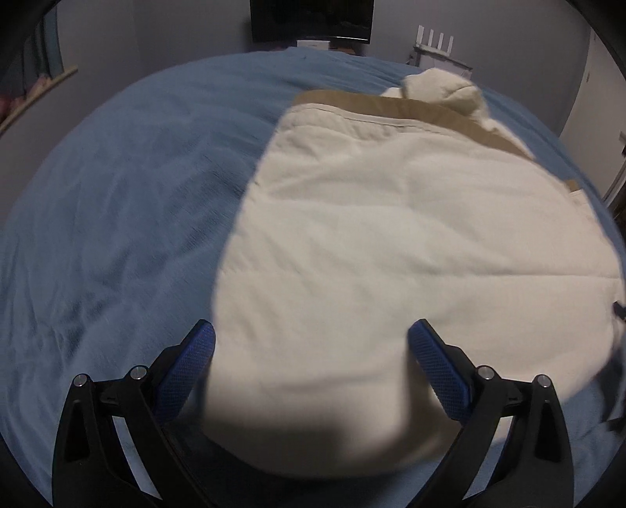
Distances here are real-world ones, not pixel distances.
Q1. How far is point (x=114, y=180) located from point (x=238, y=421)? Tell me briefly.
A1. approx 31.7cm

Q2. What's nearer the camera in this picture, point (x=168, y=372) or point (x=202, y=108)? Tell me briefly.
A2. It's point (x=168, y=372).

Q3. Which is further off, point (x=114, y=180) or point (x=325, y=324)? Tell me briefly.
A3. The more distant is point (x=114, y=180).

